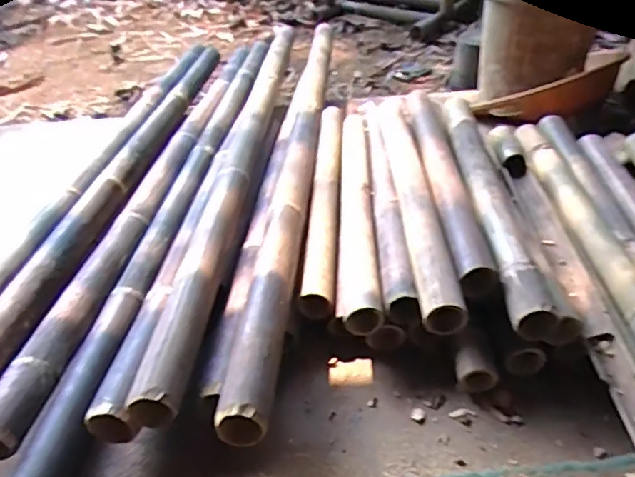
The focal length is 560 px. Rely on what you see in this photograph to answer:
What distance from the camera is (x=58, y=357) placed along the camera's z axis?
76.8cm

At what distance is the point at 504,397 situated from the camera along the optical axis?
74.6cm

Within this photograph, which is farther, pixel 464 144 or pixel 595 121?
pixel 595 121

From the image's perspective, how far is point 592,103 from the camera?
4.330 feet

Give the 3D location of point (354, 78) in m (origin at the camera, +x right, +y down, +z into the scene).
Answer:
(0.148, -0.633, 2.230)

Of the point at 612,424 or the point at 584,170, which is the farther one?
the point at 584,170

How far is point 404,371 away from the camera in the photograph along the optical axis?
0.79 m

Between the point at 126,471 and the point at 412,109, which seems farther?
the point at 412,109

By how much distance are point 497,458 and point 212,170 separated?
0.78 meters

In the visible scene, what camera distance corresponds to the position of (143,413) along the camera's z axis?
655 mm

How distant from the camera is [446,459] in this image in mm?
688

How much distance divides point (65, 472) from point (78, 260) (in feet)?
1.20

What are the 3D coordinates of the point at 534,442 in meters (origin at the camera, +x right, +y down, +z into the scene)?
(0.269, 0.253, 0.701)

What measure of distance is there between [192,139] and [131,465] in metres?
0.83

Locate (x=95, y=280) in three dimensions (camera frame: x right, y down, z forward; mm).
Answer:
(-349, 67, 888)

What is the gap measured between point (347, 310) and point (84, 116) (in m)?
1.67

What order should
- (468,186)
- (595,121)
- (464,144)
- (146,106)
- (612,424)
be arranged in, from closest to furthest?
(612,424) < (468,186) < (464,144) < (595,121) < (146,106)

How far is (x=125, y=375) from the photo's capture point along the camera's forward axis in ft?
2.33

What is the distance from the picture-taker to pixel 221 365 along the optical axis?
2.385 ft

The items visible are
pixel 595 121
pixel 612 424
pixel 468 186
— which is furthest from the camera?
pixel 595 121

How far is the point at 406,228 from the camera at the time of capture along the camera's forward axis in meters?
0.86

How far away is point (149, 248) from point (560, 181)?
2.457 ft

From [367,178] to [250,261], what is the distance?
0.30 m
